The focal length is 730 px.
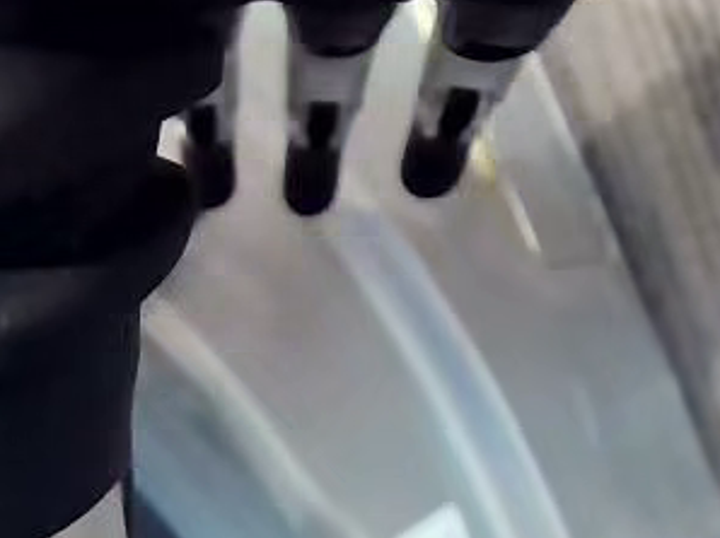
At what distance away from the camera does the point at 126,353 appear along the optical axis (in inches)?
2.90

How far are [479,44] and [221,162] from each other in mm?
60

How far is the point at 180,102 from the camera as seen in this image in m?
0.07

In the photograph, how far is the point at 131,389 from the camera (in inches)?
3.15

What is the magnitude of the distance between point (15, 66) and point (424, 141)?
0.355ft

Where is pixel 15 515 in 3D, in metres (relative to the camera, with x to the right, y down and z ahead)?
(-0.034, 0.024, 0.069)

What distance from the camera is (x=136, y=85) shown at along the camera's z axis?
0.06 m

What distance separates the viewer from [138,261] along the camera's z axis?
0.07m

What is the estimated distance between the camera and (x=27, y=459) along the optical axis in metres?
0.07

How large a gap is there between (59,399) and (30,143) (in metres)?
0.03

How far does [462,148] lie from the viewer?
155 millimetres

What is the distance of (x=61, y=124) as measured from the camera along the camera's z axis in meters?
0.06

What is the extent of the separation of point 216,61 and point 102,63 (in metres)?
0.01

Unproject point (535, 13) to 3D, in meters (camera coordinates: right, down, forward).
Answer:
(0.025, -0.037, 0.110)

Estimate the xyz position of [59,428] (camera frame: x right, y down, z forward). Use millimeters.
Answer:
(-29, 15, 67)

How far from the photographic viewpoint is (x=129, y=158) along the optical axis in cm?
6.3
